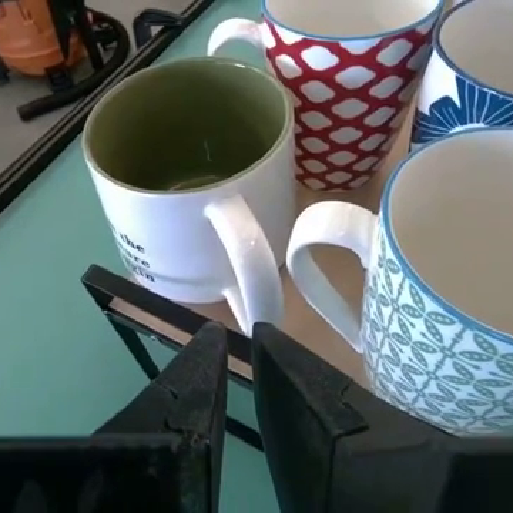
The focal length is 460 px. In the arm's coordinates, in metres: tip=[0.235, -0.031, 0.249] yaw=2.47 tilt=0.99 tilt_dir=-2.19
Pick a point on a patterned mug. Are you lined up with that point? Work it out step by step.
Patterned mug: pixel (345, 49)
Going straight down, the gripper lands: below the picture
Offset right in the picture ~ 0.052 m
Offset up in the picture ~ 0.137 m
Picture right, in the arm's axes = (cos(yaw), sin(yaw)) = (cos(2.47), sin(2.47)) = (-0.783, 0.622)
Picture up, in the arm's axes = (-sin(yaw), cos(yaw)) = (-0.622, -0.783)
Move = offset right * picture right + offset up * picture up = 0.052 * (-0.783, 0.622) + 0.137 * (-0.622, -0.783) = (-0.126, -0.075) m
Target = tip + move = (0.235, -0.031) + (-0.126, -0.075) = (0.109, -0.106) m
Length of the move = sqrt((-0.126)**2 + (-0.075)**2) = 0.147 m
Lined up (within 0.02 m)? 0.147 >= 0.02, so no
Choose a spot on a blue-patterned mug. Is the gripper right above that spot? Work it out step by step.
Blue-patterned mug: pixel (500, 248)
Going straight down, the gripper lands: below the picture
Offset right in the picture ~ 0.097 m
Offset up in the picture ~ 0.053 m
Picture right, in the arm's axes = (cos(yaw), sin(yaw)) = (cos(2.47), sin(2.47)) = (-0.783, 0.622)
Picture up, in the arm's axes = (-sin(yaw), cos(yaw)) = (-0.622, -0.783)
Move = offset right * picture right + offset up * picture up = 0.097 * (-0.783, 0.622) + 0.053 * (-0.622, -0.783) = (-0.109, 0.019) m
Target = tip + move = (0.235, -0.031) + (-0.109, 0.019) = (0.126, -0.012) m
Length of the move = sqrt((-0.109)**2 + 0.019**2) = 0.111 m
Lined up (within 0.02 m)? 0.111 >= 0.02, so no
